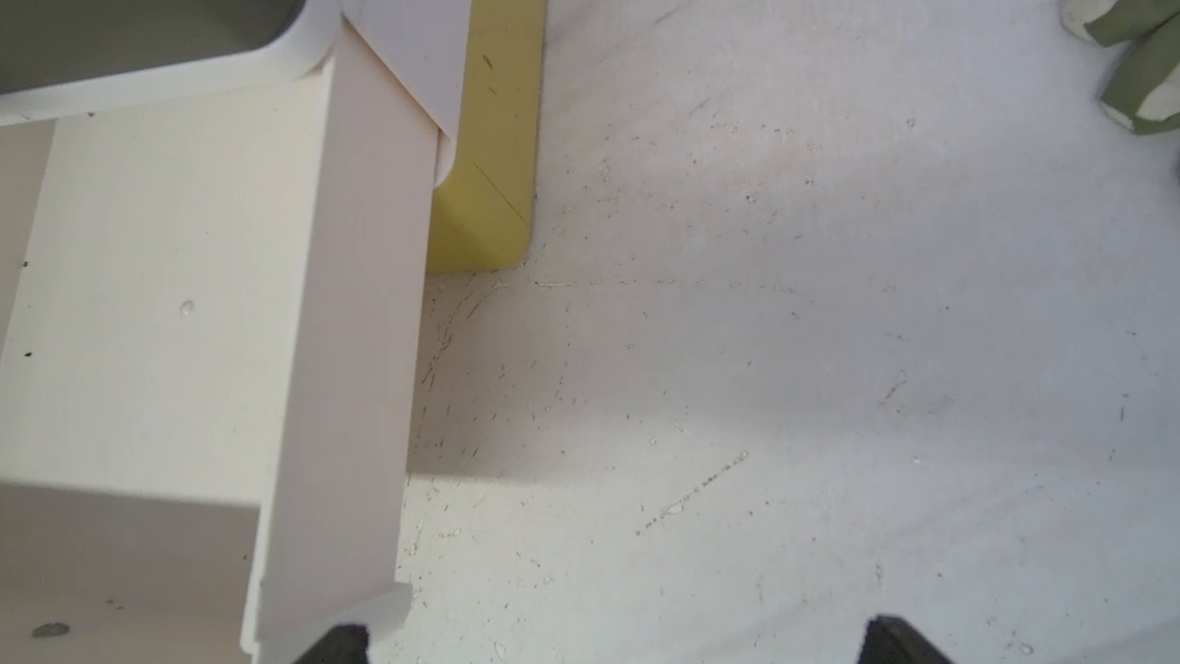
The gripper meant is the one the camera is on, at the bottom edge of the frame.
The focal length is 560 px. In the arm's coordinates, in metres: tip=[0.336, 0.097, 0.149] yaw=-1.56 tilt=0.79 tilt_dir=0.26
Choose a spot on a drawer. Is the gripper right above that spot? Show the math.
Drawer: at (165, 329)
Going straight down, the gripper lands at: (696, 575)
Gap right in the image ≈ -0.184 m
Gap up in the image ≈ 0.082 m
Image right, in the arm's axes = (cos(yaw), sin(yaw)) = (cos(-1.56), sin(-1.56)) = (0.011, -1.000)
Image up, in the arm's axes = (-sin(yaw), cos(yaw)) = (1.000, 0.011)
Move = gap right · image right + gap up · image up = -0.184 · (0.011, -1.000) + 0.082 · (1.000, 0.011) = (0.080, 0.185) m
Goal = tip + move = (0.336, 0.097) + (0.080, 0.185) = (0.416, 0.282) m
Distance to move = √(0.080² + 0.185²) = 0.202 m
Lined up (within 0.02 m)? 0.202 ≥ 0.02, so no
